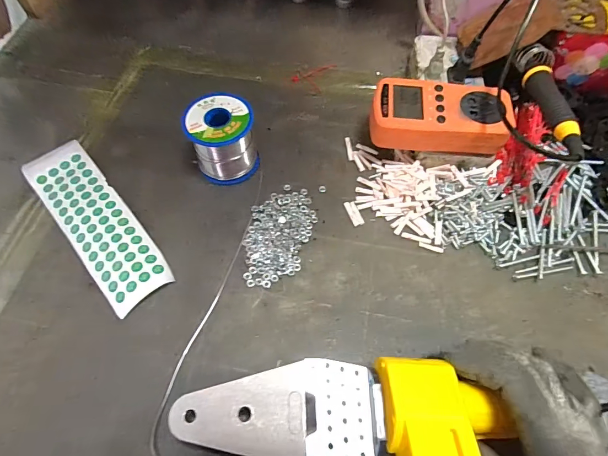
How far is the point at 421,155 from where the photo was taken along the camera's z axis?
0.370 m

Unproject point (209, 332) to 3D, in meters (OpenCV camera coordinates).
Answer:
(-0.080, 0.089, 0.306)

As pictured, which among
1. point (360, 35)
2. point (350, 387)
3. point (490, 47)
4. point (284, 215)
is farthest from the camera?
point (360, 35)

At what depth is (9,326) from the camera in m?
0.305

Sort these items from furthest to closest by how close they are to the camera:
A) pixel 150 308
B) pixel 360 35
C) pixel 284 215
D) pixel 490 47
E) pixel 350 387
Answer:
pixel 360 35 > pixel 490 47 > pixel 284 215 > pixel 150 308 > pixel 350 387

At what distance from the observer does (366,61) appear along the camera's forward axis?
0.480m

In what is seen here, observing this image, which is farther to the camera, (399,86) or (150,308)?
(399,86)

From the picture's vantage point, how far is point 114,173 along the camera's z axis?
37.7 cm

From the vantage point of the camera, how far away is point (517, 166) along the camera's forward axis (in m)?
0.371

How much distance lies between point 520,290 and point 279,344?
22.2 centimetres

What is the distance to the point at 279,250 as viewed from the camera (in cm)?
33.7

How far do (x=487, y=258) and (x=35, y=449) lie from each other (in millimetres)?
403

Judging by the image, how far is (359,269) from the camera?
333 millimetres

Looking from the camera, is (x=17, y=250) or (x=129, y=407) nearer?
(x=129, y=407)

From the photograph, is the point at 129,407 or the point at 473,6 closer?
the point at 129,407

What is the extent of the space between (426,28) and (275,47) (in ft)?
0.648

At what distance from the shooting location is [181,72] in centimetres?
45.5

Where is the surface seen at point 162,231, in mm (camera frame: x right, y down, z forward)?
(-136, 3, 347)

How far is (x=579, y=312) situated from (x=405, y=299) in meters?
0.151

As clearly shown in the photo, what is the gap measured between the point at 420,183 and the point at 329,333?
0.578 feet

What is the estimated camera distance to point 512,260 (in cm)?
33.6

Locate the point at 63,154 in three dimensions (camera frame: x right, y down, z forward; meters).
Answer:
(-0.256, -0.079, 0.384)

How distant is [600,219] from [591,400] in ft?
0.650
